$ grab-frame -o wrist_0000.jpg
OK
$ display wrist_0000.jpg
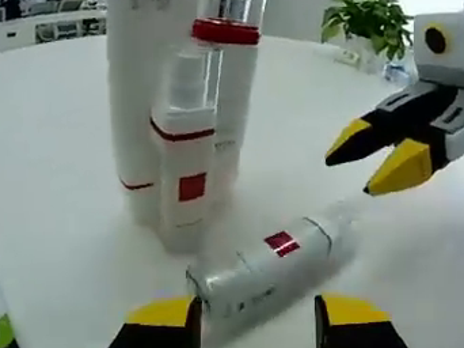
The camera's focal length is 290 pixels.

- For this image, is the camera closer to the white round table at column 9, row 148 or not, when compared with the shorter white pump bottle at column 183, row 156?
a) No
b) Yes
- a
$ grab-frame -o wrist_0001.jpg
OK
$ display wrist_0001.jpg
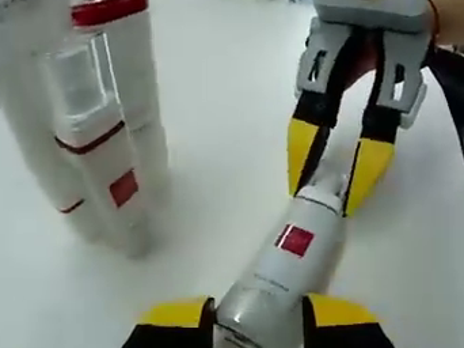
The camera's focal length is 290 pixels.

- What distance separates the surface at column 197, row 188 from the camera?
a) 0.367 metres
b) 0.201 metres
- b
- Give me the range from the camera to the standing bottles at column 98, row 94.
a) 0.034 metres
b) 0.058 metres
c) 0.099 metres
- c
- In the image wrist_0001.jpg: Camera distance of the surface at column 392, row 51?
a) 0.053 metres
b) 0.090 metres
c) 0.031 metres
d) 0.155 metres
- d
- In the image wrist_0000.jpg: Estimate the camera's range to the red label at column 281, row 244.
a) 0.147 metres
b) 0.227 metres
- a
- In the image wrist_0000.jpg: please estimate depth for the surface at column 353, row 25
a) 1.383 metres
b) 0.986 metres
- b
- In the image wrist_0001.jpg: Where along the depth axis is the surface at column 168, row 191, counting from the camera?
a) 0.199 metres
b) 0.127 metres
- a
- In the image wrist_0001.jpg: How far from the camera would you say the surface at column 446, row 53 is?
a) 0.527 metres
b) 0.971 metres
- b
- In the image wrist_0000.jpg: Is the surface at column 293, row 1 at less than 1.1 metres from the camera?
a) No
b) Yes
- a
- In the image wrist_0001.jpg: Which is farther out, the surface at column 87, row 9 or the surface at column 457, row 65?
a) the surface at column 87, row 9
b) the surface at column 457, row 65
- b
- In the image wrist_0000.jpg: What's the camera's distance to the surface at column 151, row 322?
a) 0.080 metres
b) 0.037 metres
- a
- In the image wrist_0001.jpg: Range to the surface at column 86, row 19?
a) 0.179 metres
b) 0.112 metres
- b
